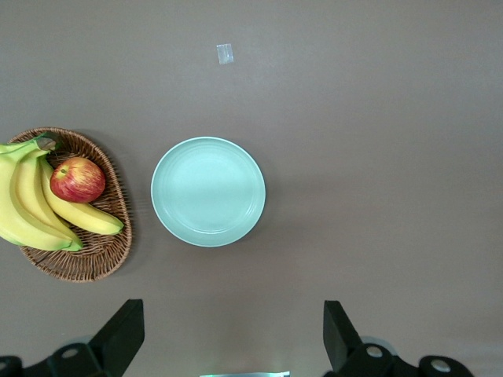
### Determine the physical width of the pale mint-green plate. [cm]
19.9 cm.

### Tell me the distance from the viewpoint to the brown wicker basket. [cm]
56.5 cm.

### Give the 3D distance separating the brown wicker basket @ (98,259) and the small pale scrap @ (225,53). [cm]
43.5 cm.

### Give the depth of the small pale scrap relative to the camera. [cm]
50.2 cm.

